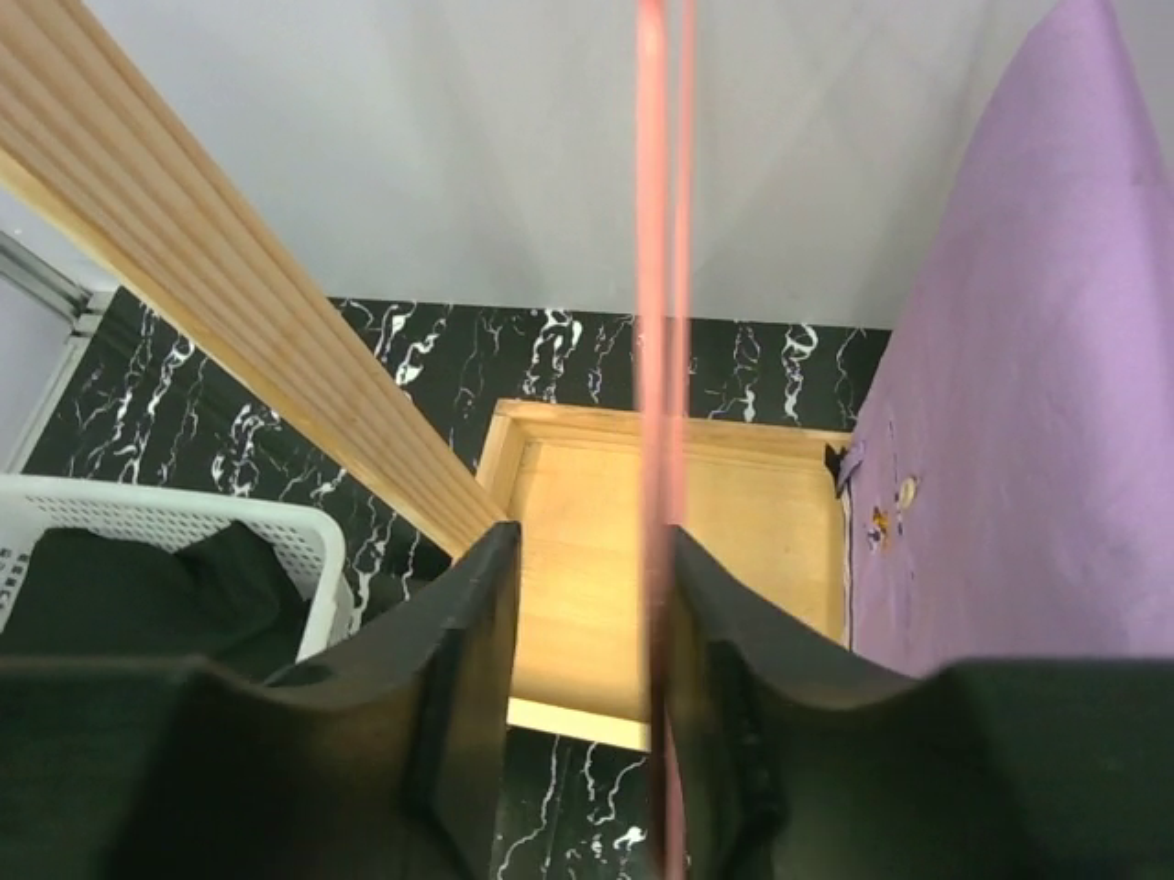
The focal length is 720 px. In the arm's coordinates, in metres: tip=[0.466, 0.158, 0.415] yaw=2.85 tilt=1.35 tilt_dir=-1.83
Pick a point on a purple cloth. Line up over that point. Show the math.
Purple cloth: at (1020, 398)
Going straight down, the gripper lands at: (690, 735)
Error right in the picture ≈ 0.127 m
Error up in the picture ≈ 0.065 m
Picture right, in the arm's axes = (cos(yaw), sin(yaw)) = (cos(2.85), sin(2.85)) = (-0.958, 0.287)
Picture up, in the arm's axes = (-sin(yaw), cos(yaw)) = (-0.287, -0.958)
Move = error right × picture right + error up × picture up = 0.127 × (-0.958, 0.287) + 0.065 × (-0.287, -0.958) = (-0.140, -0.026) m
Goal = tip + move = (0.466, 0.158) + (-0.140, -0.026) = (0.326, 0.132) m
Distance to move = √((-0.140)² + (-0.026)²) = 0.142 m
Lined up before moving (within 0.02 m)? 0.142 ≥ 0.02, so no
